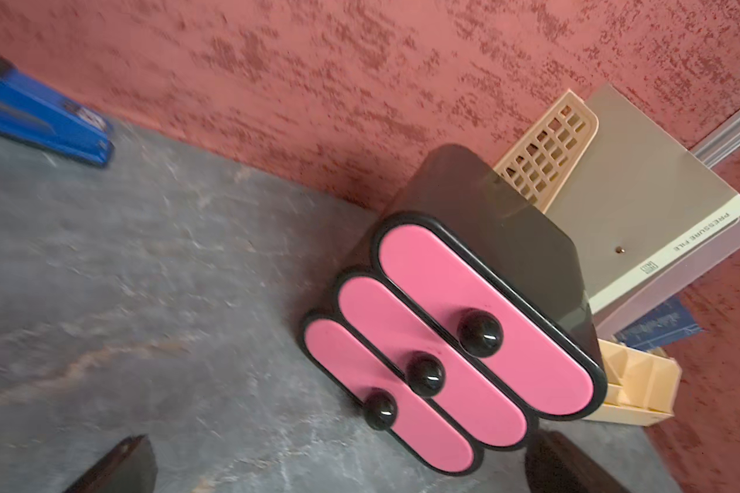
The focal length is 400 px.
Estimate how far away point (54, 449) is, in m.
0.233
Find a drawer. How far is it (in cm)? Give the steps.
Pixel: (437, 280)
Edge pixels: (386, 233), (582, 409)
Size in the image = sqrt((582 - 386)^2 + (409 - 233)^2) = 263 px
True size ≈ 17.7 cm
Distance from the camera = focal length * true size / size in the image = 400 * 17.7 / 263 = 26.9 cm
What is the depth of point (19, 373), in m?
0.247
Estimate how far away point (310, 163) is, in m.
0.567
